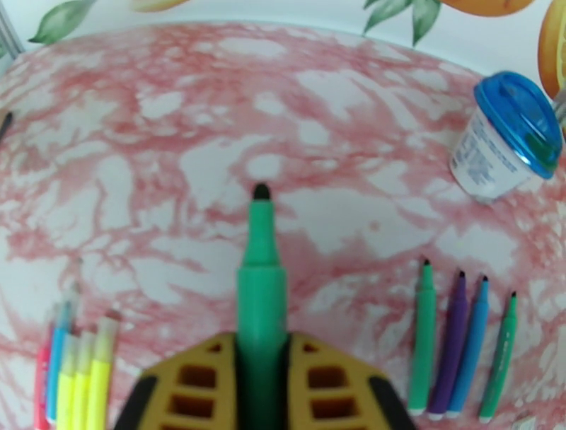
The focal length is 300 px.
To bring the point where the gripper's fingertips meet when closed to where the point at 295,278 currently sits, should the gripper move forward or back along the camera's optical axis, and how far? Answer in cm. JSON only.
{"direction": "forward", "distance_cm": 11.8}

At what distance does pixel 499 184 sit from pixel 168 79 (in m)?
0.352

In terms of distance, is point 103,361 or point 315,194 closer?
point 103,361

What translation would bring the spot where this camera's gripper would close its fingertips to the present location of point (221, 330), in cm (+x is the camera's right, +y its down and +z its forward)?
(-3.5, 3.9, 10.2)

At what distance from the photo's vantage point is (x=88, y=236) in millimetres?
222

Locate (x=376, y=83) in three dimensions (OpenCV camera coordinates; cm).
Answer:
(12.1, -13.4, 29.2)

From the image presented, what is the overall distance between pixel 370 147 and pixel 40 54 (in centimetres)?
60.4

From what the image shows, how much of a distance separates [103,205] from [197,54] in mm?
211

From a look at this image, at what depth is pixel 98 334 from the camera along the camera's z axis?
0.181 m

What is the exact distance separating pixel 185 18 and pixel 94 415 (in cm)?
49.9

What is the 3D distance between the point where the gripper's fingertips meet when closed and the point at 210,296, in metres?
0.122

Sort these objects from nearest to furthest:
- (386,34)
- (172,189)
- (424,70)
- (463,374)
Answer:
1. (463,374)
2. (172,189)
3. (424,70)
4. (386,34)

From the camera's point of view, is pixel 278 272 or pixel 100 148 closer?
pixel 278 272

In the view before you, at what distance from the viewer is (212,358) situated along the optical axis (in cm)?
7.2

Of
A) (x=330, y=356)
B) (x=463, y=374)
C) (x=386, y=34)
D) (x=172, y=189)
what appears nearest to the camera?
(x=330, y=356)

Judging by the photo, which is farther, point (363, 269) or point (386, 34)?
point (386, 34)

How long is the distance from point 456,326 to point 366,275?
0.290ft

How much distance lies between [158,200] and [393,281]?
0.653 ft

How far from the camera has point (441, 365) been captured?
0.542 ft

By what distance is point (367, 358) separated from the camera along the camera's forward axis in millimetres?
180

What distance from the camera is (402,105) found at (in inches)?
11.00

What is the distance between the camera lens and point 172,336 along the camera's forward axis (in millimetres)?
189

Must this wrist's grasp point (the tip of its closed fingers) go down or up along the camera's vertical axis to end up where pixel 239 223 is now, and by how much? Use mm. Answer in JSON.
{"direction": "up", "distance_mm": 35}

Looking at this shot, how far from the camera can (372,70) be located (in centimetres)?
30.3

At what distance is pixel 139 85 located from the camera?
0.300 metres

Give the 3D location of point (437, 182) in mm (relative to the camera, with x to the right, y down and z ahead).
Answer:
(158, -21, 240)

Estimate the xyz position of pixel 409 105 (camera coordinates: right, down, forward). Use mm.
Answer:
(154, -108, 280)
